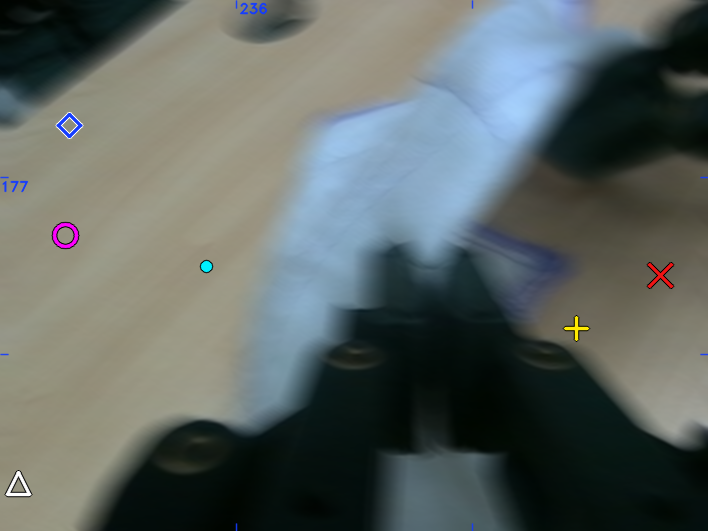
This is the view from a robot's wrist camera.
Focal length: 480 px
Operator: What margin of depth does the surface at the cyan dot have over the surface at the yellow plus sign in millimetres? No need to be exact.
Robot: 54
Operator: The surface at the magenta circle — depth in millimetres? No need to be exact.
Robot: 259
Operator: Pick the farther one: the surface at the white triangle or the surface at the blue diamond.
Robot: surface at the blue diamond
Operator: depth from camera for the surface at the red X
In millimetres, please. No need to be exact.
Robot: 174
